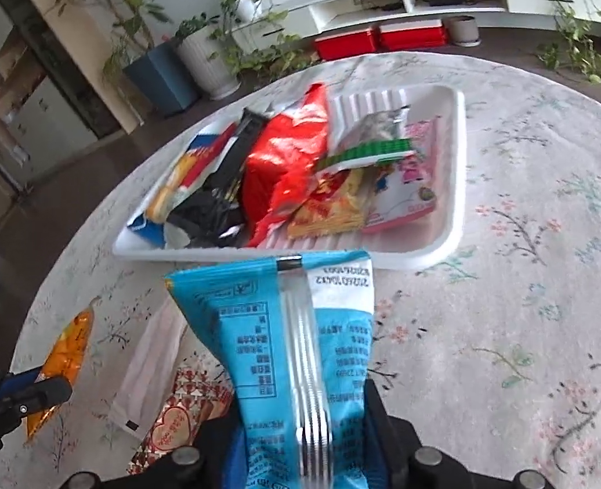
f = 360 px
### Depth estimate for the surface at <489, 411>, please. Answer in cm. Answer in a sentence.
The camera depth at the surface at <489, 411> is 11.8 cm.

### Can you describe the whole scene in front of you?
I'm looking at a round table covered with a pale floral cloth, with a white tray of colorful packets on it. My gripper is holding a blue and white packet in the foreground, and a few more packets lie on the cloth to the left. Potted plants and some red containers are visible in the background.

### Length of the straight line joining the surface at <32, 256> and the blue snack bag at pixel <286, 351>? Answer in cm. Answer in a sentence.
The straight-line distance between the surface at <32, 256> and the blue snack bag at pixel <286, 351> is 272.1 cm.

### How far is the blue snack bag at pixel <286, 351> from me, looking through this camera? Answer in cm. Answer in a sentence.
The distance from the camera to the blue snack bag at pixel <286, 351> is 9.0 cm.

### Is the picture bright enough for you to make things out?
Yes, the scene is bright enough to make out the main objects clearly.

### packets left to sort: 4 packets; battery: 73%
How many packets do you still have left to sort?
4 packets.

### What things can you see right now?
I can see assorted packets, a white tray, a table with a floral cloth, potted plants, red containers and parts of grippers.

